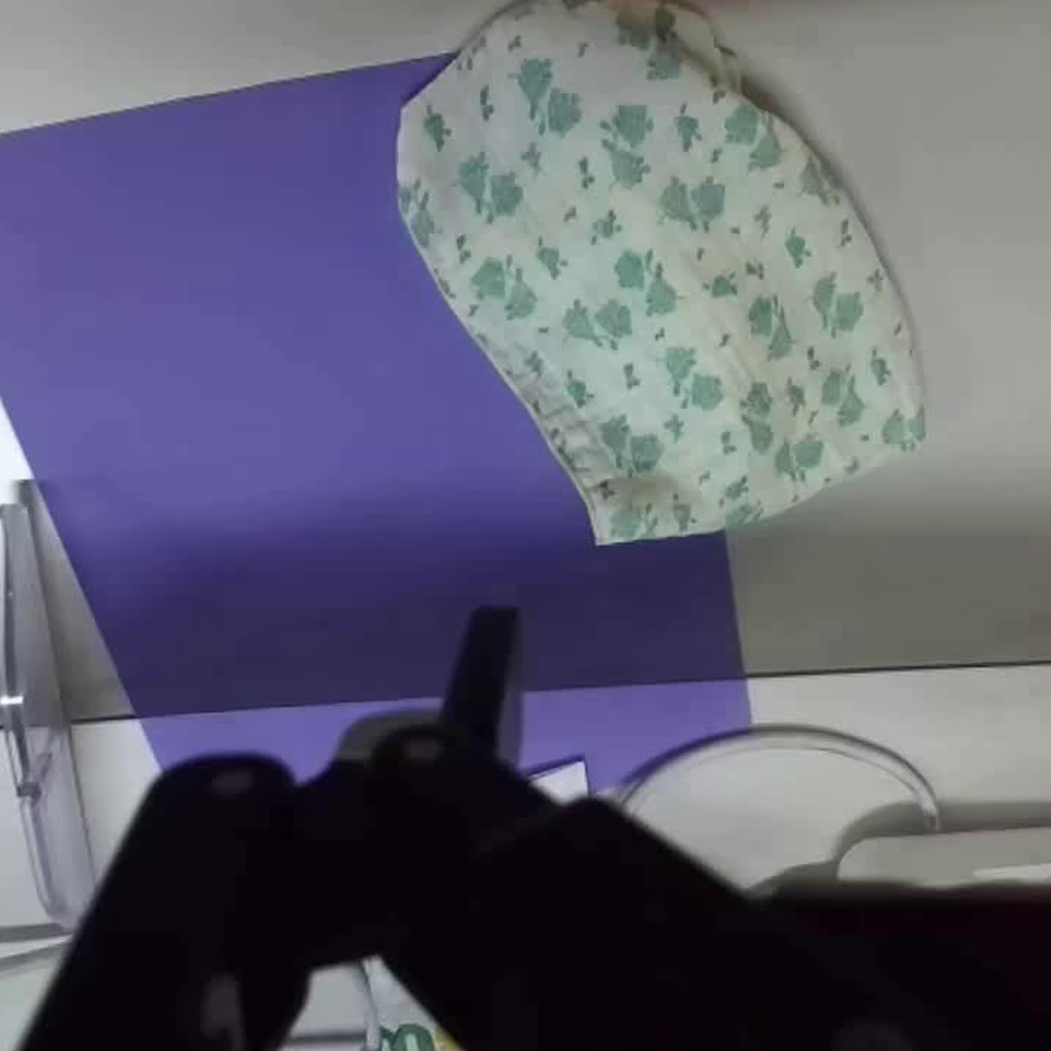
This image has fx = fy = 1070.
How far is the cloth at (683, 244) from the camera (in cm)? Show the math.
Physical span ≈ 14.4 cm
Edges: (495, 364), (820, 159)
Span in pixels = √((820 - 495)² + (364 - 159)²) = 384 px
Distance = focal length × physical span / span in pixels = 1070 × 14.4 / 384 = 40.1 cm
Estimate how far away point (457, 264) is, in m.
0.396
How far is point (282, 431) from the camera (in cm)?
41.1
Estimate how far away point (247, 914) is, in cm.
9.1
